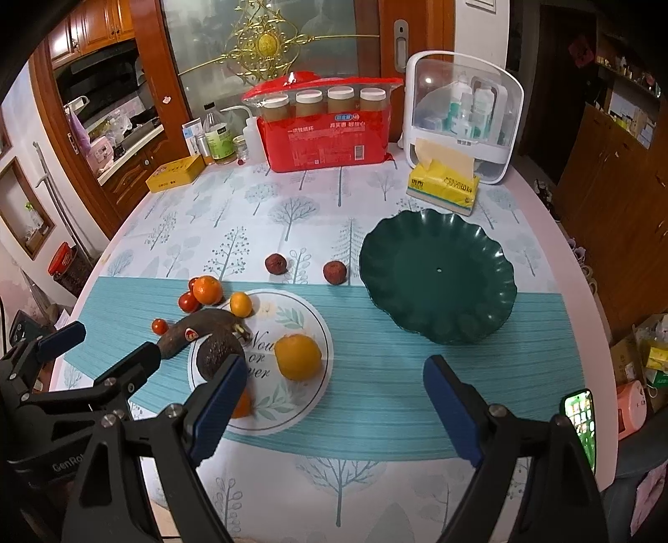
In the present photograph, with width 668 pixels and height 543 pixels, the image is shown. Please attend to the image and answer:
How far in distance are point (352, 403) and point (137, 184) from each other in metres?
1.74

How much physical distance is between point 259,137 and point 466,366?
66.3cm

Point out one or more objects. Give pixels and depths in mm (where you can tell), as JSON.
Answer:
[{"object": "round orange", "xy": [299, 356], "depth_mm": 257}, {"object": "teal striped band", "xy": [375, 376]}, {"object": "dark green scalloped plate", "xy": [439, 301], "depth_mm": 325}]

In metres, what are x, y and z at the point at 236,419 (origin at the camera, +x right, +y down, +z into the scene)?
(-0.117, 0.158, 0.259)

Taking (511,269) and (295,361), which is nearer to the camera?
(295,361)

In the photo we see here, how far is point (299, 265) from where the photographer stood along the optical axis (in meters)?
0.39

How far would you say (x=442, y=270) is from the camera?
353 millimetres

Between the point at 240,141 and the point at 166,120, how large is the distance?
0.34 m

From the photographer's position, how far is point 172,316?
34.8 cm

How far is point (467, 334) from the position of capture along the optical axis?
0.28 m

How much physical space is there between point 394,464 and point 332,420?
0.09m

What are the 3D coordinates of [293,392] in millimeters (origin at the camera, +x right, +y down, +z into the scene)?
(-48, 122, 278)

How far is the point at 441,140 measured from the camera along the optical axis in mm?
427

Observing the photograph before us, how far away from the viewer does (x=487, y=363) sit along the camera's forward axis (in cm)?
27.4

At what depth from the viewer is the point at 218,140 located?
566mm

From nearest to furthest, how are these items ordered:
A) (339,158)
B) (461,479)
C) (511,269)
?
(461,479), (511,269), (339,158)

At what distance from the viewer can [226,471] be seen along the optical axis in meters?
0.22

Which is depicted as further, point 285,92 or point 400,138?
point 400,138
